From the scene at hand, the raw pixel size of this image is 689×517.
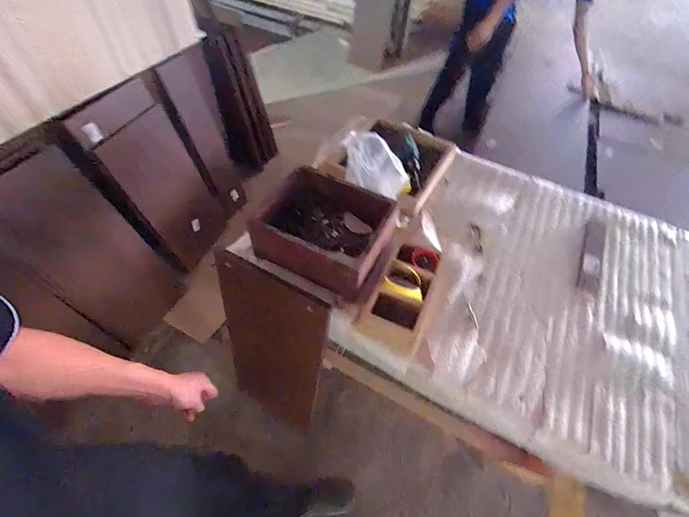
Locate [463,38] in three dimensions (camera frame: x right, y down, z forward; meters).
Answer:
(0.730, -1.351, 2.114)

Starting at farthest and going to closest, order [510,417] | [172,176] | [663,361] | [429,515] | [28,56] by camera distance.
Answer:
[172,176]
[429,515]
[28,56]
[663,361]
[510,417]

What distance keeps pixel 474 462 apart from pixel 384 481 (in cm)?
36.7

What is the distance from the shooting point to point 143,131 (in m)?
1.317

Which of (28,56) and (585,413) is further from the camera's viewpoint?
(28,56)

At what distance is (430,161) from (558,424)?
0.831 metres

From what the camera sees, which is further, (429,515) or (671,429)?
(429,515)

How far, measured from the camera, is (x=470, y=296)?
95.1cm

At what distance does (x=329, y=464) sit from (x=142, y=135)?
4.982 feet

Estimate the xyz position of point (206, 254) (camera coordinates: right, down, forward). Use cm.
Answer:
(-71.8, -2.0, 179.6)

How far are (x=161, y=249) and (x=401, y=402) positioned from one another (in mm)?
1277

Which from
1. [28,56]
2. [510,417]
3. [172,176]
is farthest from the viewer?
[172,176]

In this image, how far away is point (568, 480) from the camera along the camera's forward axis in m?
1.566

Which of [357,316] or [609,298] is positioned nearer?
[357,316]

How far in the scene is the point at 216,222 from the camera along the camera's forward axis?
1.828 meters

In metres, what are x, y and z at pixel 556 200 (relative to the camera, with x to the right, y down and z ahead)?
(0.735, -0.199, 1.194)

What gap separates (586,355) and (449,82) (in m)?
2.081

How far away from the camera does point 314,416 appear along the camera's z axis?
1.507m

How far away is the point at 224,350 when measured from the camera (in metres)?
1.648

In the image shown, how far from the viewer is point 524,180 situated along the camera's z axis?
1234mm

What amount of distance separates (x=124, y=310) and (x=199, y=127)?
92.6 cm

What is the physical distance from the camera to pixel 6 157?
1.018 m

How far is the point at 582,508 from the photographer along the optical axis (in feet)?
4.971
